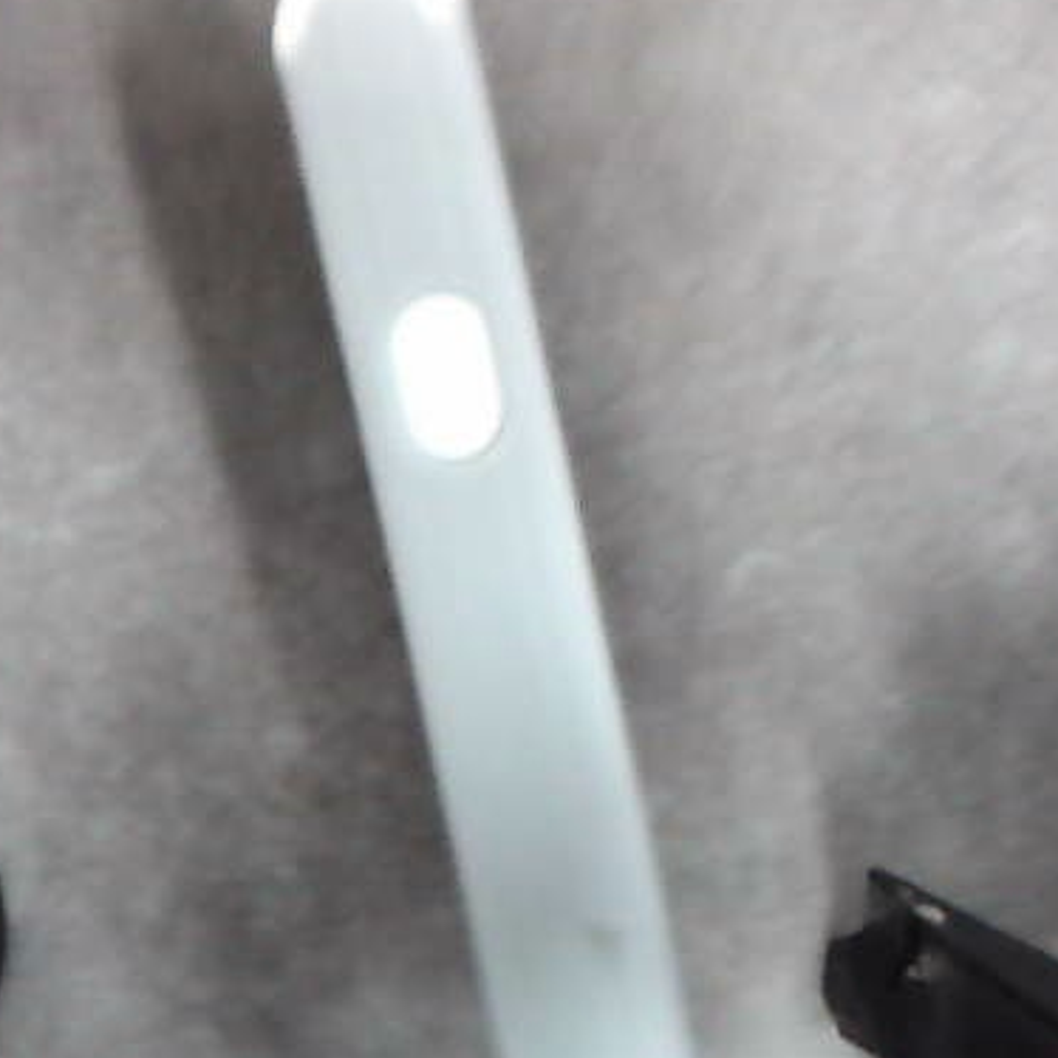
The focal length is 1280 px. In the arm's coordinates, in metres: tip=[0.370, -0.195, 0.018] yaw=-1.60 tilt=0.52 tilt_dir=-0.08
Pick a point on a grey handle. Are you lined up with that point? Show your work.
Grey handle: at (493, 691)
Going straight down, the gripper lands at: (429, 918)
Error right in the image ≈ 0.006 m
Error up in the image ≈ 0.022 m
Image right, in the arm's axes = (cos(yaw), sin(yaw)) = (cos(-1.60), sin(-1.60)) = (-0.029, -1.000)
Image up, in the arm's axes = (-sin(yaw), cos(yaw)) = (1.000, -0.029)
Move = error right · image right + error up · image up = 0.006 · (-0.029, -1.000) + 0.022 · (1.000, -0.029) = (0.022, -0.007) m
Goal = tip + move = (0.370, -0.195) + (0.022, -0.007) = (0.392, -0.202) m
Distance to move = √(0.022² + (-0.007)²) = 0.023 m
Lined up (within 0.02 m)? 0.023 ≥ 0.02, so no
